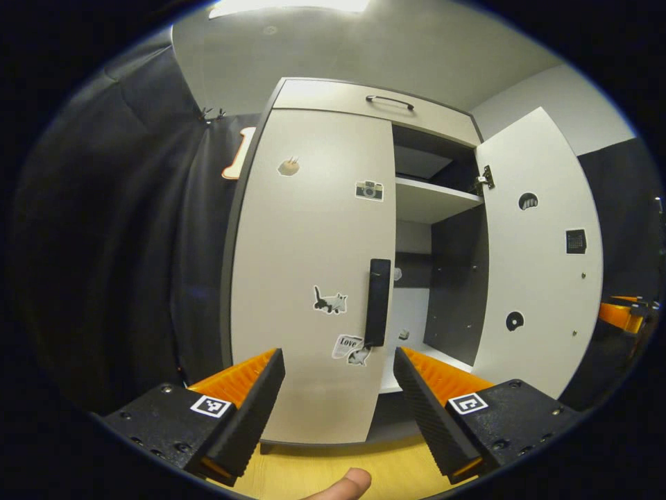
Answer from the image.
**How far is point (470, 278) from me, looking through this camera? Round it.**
45 centimeters

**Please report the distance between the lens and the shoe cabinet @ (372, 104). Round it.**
36 centimeters

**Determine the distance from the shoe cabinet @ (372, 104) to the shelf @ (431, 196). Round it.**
26 centimeters

